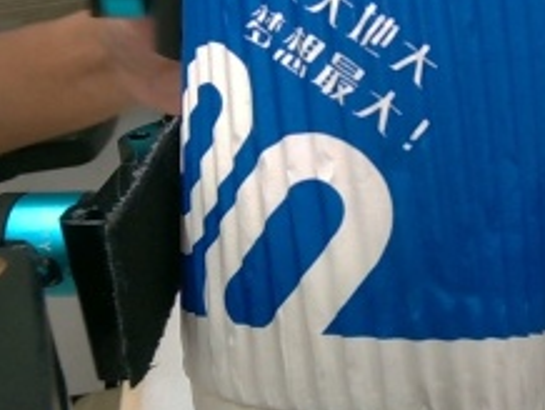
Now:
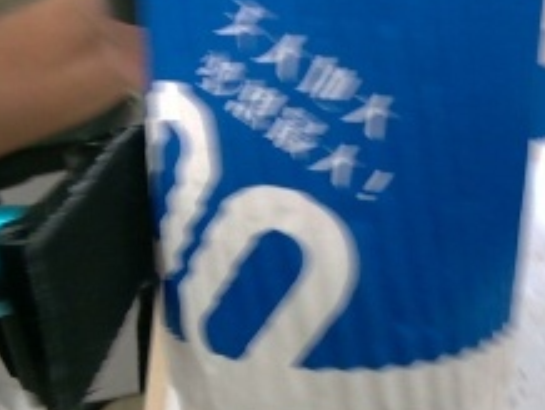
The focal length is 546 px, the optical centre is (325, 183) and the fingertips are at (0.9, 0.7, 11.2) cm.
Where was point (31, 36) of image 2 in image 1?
[44, 50]
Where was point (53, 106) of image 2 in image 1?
[62, 114]
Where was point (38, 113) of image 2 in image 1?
[46, 119]
